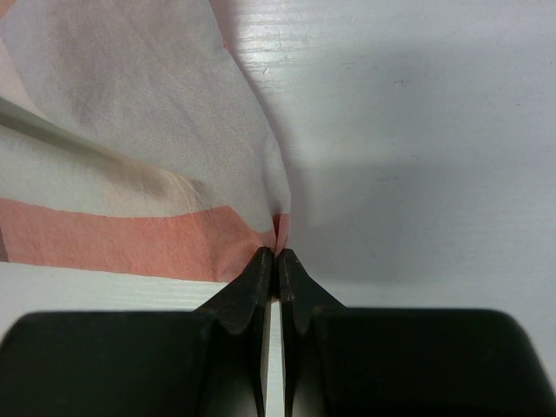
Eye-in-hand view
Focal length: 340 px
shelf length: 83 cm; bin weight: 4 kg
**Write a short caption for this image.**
A black gripper at the corner of a two-tone cloth.

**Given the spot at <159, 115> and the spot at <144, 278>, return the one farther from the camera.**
the spot at <144, 278>

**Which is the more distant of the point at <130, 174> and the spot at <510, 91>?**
the point at <130, 174>

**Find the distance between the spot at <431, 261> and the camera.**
roughly 154 millimetres

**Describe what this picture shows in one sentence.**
A black two-fingered gripper is at the edge of a folded grey and salmon-orange cloth on a pale, smooth surface.

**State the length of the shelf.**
The shelf is 83 cm long.

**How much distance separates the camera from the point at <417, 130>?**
roughly 134 millimetres

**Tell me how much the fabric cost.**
I can't tell from the photo what the fabric cost.

